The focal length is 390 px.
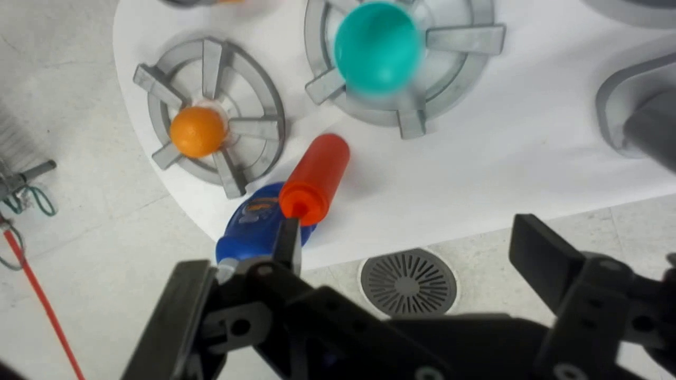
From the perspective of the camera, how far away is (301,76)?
31.9 centimetres

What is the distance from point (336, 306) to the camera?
93 millimetres

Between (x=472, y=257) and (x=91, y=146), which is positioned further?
(x=91, y=146)

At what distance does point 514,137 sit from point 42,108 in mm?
1222

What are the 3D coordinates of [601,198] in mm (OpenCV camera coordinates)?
(198, 5, 295)

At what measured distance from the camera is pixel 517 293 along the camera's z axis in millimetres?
916

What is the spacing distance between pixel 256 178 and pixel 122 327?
55.00 inches

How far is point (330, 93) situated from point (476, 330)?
0.753 ft

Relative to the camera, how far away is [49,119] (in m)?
1.062

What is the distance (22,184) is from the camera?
3.841ft

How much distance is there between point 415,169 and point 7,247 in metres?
1.614

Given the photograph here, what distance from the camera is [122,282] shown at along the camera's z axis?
1318mm

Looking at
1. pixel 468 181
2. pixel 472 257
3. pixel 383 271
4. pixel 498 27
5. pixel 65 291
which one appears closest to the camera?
pixel 498 27

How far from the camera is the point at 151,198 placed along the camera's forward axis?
1.106m

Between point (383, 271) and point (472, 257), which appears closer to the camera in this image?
point (472, 257)

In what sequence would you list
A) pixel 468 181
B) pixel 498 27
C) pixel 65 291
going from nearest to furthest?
pixel 498 27
pixel 468 181
pixel 65 291

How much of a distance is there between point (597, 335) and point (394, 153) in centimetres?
25.3

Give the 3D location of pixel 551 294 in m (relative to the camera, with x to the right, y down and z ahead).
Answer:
(0.073, 0.036, 0.134)

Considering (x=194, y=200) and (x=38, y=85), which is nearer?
(x=194, y=200)

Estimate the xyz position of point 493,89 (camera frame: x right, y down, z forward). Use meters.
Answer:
(0.112, -0.075, 0.283)

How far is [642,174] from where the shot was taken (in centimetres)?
27.9

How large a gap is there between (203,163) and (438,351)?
34.7cm

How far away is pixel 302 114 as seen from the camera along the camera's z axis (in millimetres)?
334
